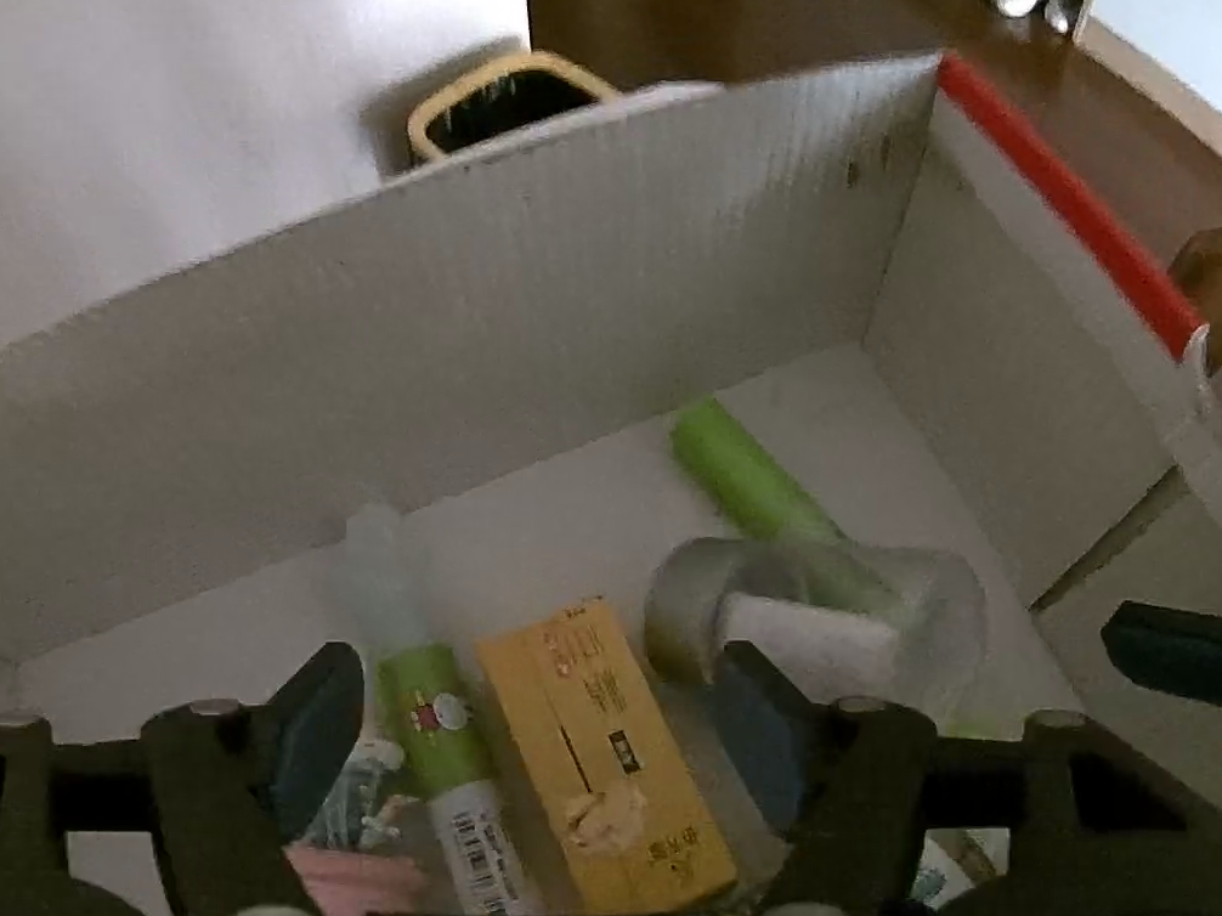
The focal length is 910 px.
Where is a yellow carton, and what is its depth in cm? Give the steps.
Position in the image: (586, 728)
Edge pixels: (537, 796), (671, 737)
Size in pixels = √((671 - 537)² + (796 - 737)²) = 146 px
Actual size ≈ 3.1 cm
Depth = focal length · actual size / size in pixels = 910 · 3.1 / 146 = 19.3 cm
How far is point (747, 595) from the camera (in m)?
0.185
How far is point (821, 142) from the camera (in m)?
0.191
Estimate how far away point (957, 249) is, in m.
0.204
